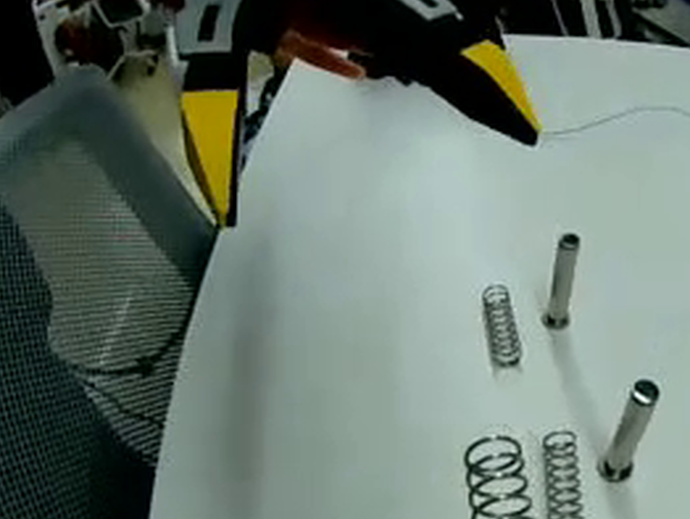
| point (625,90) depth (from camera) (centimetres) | 60.0 |
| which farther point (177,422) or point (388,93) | point (388,93) |
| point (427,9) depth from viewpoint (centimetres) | 22.0 |
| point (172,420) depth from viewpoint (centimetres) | 28.4 |
